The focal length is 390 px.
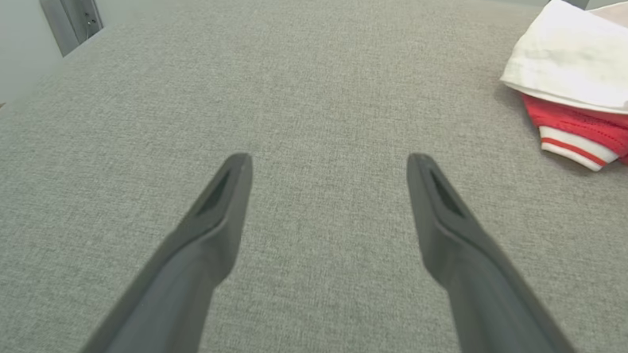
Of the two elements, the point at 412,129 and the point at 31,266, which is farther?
the point at 412,129

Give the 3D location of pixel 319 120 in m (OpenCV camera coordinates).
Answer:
(0.004, -0.037, 0.256)

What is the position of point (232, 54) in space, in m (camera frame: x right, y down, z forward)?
(-0.067, -0.101, 0.314)

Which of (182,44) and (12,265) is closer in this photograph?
(12,265)

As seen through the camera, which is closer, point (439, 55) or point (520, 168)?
point (520, 168)

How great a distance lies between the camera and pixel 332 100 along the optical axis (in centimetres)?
27.0

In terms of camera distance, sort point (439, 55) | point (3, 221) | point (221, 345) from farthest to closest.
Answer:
point (439, 55), point (3, 221), point (221, 345)

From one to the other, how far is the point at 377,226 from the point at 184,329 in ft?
0.485

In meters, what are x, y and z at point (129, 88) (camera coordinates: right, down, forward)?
(-0.138, -0.065, 0.284)

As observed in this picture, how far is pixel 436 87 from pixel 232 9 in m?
0.225

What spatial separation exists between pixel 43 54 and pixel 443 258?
2.837ft

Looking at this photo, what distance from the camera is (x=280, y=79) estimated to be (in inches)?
11.32

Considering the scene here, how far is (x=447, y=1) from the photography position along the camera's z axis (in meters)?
0.419

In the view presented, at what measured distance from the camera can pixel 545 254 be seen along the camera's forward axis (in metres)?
0.198

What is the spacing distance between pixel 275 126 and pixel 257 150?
0.024 m

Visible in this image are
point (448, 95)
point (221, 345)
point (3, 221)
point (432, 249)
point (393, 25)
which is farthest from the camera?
point (393, 25)

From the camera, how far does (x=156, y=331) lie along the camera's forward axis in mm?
65

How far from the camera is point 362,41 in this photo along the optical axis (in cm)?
33.0

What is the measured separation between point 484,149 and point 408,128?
4.8cm

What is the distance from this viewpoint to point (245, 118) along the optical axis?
257 millimetres

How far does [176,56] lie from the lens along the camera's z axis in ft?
1.032

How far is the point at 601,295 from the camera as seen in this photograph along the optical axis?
18.6 centimetres

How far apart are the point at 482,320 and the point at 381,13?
0.365m
